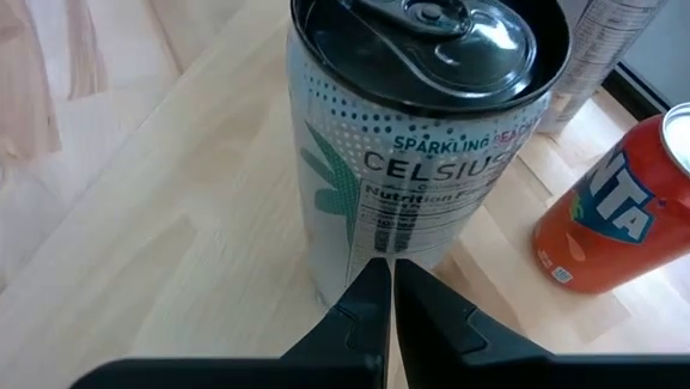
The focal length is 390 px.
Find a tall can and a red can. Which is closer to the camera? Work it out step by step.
Tall can: pixel (421, 77), depth: about 6.5 cm
Red can: pixel (655, 202), depth: about 17.5 cm
Compare the depths: 6.5 < 17.5
Closer to the camera: tall can
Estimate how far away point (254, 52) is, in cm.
28.5
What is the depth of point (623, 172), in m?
0.186
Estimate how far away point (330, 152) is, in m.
0.081
